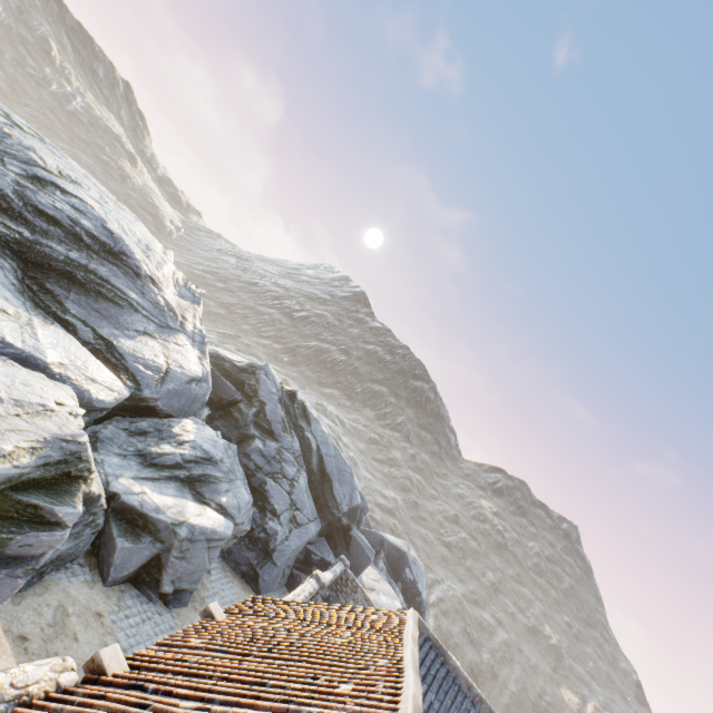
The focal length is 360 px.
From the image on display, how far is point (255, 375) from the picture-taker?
76.2 ft

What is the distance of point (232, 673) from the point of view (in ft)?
16.9

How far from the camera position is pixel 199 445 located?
15.0 meters

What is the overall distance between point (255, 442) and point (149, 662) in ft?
47.4

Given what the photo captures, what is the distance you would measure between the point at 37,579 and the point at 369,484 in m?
50.2

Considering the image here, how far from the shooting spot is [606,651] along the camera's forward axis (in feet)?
260

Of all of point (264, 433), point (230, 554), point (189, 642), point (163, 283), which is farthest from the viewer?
point (264, 433)

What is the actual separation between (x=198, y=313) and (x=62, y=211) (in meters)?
7.38

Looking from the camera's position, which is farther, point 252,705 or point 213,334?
point 213,334

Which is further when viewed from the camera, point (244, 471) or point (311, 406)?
point (311, 406)

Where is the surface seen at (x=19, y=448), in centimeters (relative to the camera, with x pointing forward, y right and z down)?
(650, -614, 167)

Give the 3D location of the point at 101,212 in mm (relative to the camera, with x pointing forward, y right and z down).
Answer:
(15734, -11235, -6368)

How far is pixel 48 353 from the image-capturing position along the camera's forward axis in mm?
9953

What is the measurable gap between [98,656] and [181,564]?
730 cm

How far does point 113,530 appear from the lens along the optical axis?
407 inches

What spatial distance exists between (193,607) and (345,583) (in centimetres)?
967

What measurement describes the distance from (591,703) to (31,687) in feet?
264

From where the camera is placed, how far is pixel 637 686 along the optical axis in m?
76.2

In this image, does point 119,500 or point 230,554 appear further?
point 230,554

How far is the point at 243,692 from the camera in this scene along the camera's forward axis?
4590 millimetres

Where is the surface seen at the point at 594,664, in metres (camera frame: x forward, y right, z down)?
(67.75, 45.20, 58.54)

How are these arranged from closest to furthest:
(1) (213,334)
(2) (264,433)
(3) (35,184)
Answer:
(3) (35,184) → (2) (264,433) → (1) (213,334)

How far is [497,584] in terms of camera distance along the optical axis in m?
63.8
